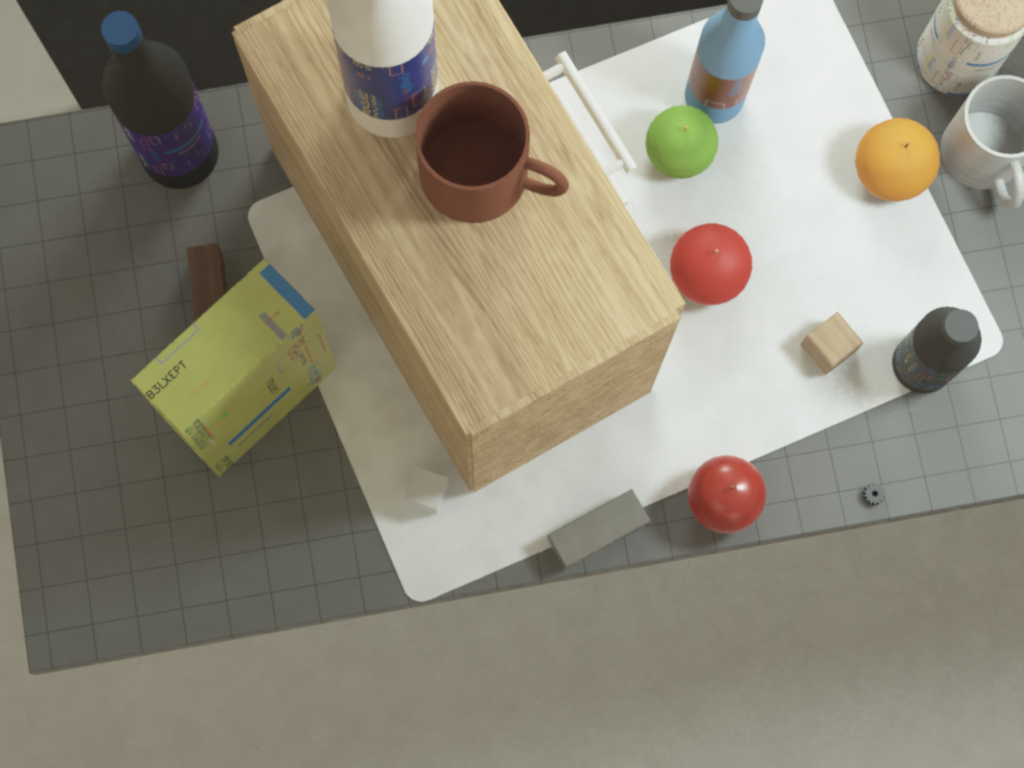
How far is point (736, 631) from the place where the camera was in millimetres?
2500

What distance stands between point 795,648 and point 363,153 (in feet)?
4.094

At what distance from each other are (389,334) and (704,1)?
3.923 ft

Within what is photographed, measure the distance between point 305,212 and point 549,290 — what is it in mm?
397

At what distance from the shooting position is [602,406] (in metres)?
1.668

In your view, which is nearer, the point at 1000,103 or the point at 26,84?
the point at 1000,103

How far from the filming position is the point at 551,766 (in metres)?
2.458

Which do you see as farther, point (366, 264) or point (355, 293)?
point (355, 293)

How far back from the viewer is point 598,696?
2.479 m

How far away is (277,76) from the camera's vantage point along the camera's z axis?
151.0 cm

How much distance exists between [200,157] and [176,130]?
0.092 metres

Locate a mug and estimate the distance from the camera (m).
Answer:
(996, 131), 1.807 m

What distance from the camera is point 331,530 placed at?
1.718 metres

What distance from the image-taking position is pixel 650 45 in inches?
71.84

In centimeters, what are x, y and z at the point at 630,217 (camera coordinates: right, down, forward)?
(9.7, -13.6, 149.6)

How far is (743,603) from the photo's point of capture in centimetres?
250.8

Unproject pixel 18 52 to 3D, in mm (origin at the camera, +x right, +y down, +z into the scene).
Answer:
(-718, -482, 2667)

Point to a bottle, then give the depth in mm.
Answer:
[157, 106], 1596 mm
